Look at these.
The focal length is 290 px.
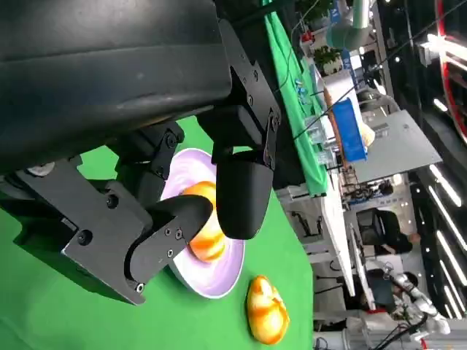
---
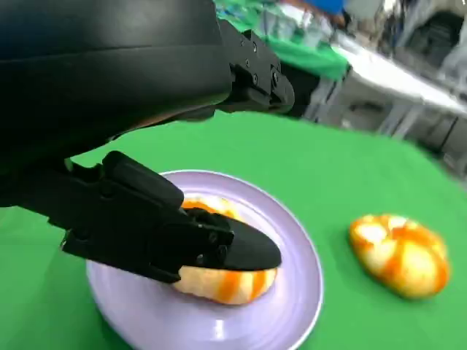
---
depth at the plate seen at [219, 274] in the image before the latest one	39 cm
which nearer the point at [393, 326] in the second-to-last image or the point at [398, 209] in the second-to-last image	the point at [393, 326] in the second-to-last image
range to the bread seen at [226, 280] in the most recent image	21 cm
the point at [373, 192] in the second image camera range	44 cm
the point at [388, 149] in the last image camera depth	59 cm
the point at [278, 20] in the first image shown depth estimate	95 cm
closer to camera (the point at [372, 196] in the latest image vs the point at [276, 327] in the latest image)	the point at [276, 327] in the latest image
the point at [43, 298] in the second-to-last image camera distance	19 cm
